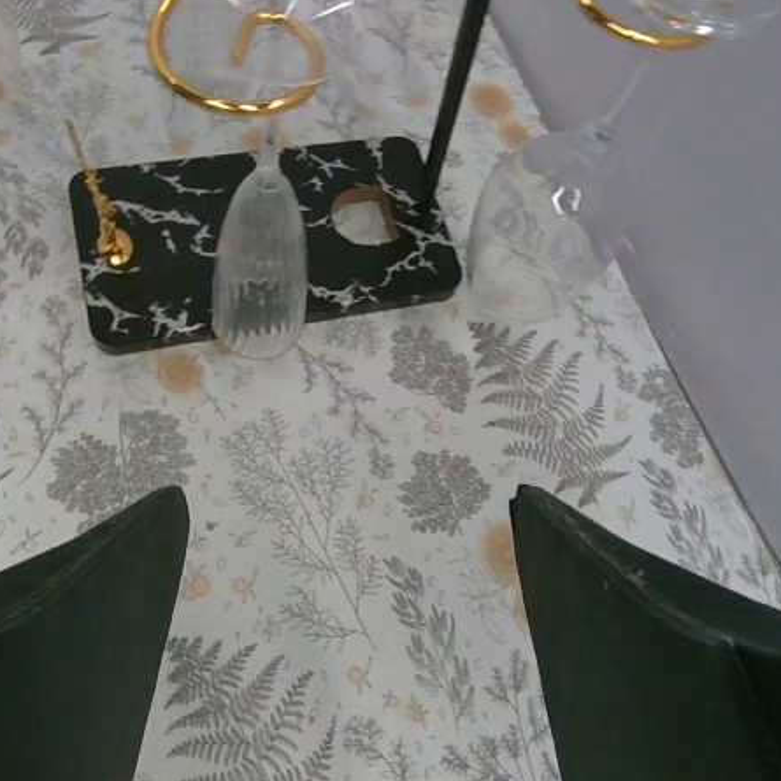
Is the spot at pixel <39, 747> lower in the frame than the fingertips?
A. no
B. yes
B
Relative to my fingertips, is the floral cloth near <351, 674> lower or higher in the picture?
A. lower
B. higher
A
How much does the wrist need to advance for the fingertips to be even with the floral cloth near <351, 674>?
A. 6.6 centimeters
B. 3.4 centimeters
A
